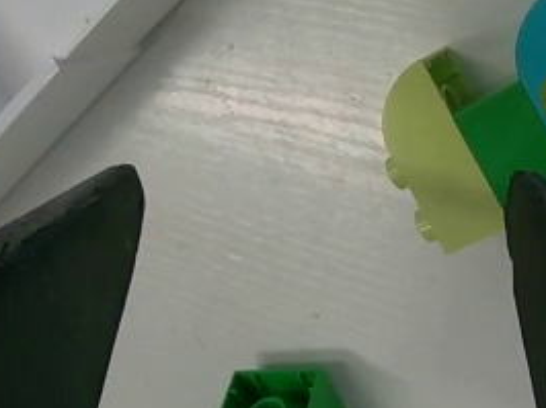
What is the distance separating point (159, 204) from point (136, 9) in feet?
0.241

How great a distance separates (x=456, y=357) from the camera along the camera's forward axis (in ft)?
0.818

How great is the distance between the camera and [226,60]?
25.1 centimetres

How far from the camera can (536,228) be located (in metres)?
0.122

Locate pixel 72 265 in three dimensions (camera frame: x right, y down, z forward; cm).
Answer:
(-2.8, 0.8, 12.1)

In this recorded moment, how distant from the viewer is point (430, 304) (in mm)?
248

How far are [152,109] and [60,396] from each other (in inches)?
6.28

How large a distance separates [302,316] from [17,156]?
0.106 metres

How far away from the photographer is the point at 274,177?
0.842 ft

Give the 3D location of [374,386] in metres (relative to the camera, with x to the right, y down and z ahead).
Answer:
(0.033, 0.057, 0.264)

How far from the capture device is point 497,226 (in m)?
0.200

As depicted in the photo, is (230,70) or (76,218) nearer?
(76,218)

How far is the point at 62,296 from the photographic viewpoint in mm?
118

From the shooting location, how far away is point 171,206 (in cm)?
27.6

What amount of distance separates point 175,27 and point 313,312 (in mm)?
101

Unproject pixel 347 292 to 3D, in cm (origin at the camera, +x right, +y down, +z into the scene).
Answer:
(2.4, 2.7, 25.8)

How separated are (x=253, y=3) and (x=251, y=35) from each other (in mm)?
10

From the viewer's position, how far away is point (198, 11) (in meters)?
0.250

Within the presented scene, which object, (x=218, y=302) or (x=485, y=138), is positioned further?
(x=218, y=302)

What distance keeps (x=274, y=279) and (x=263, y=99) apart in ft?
0.195

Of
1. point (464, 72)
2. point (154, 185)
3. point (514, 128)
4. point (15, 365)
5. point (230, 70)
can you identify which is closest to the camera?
point (15, 365)

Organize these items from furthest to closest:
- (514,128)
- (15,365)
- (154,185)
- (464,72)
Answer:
(154,185), (464,72), (514,128), (15,365)
